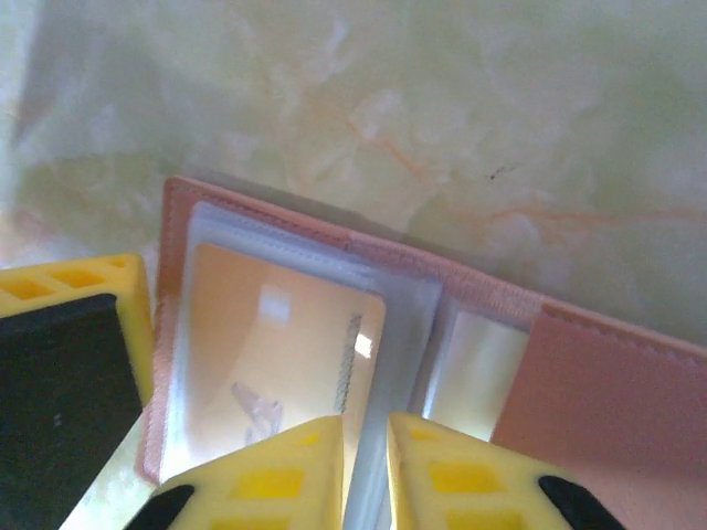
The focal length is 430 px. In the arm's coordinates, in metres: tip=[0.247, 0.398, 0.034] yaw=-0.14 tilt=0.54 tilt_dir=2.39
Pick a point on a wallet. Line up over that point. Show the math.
Wallet: at (298, 317)
Where the gripper would land: (386, 411)
Offset right in the picture ≈ -0.025 m
Offset up in the picture ≈ 0.021 m
Picture right, in the arm's axes = (cos(yaw), sin(yaw)) = (cos(-0.14), sin(-0.14)) = (0.990, -0.140)
Picture up, in the arm's axes = (-sin(yaw), cos(yaw)) = (0.140, 0.990)
Move = offset right × picture right + offset up × picture up = -0.025 × (0.990, -0.140) + 0.021 × (0.140, 0.990) = (-0.022, 0.024) m
Target = tip + move = (0.247, 0.398) + (-0.022, 0.024) = (0.225, 0.422) m
Distance to move = √((-0.022)² + 0.024²) = 0.033 m
Lined up to begin with (within 0.02 m)? 0.033 ≥ 0.02, so no
